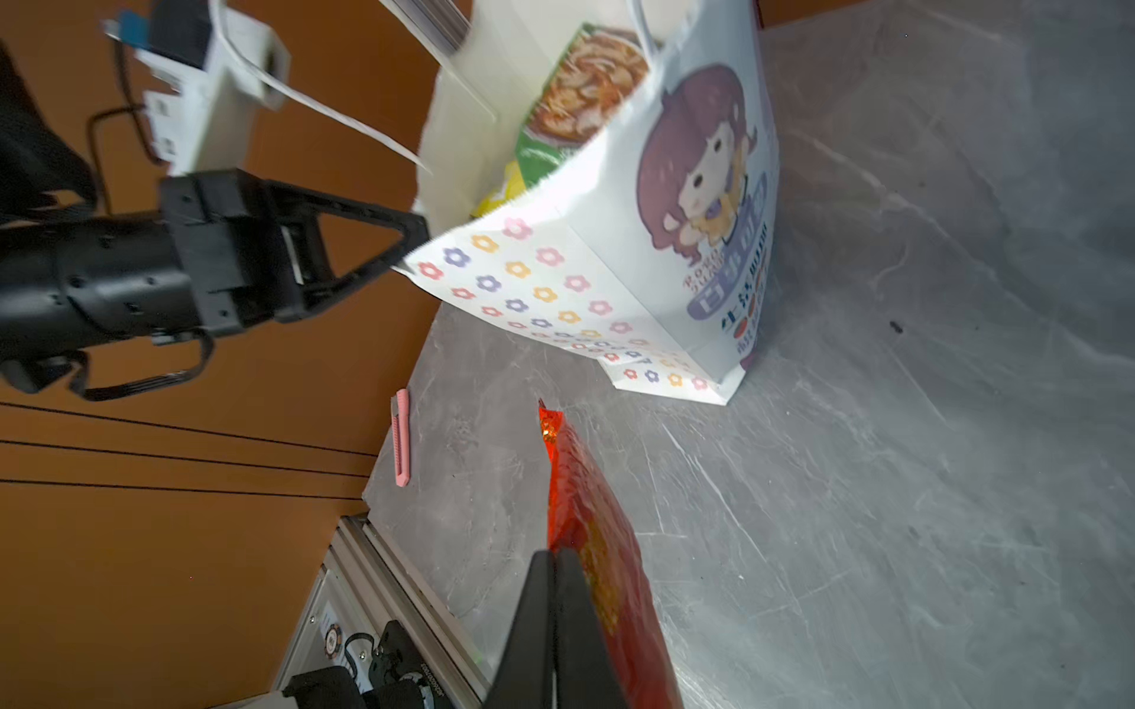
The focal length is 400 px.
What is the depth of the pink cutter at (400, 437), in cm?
57.9
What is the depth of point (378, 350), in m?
0.640
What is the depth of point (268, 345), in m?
0.534
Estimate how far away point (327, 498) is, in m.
0.637
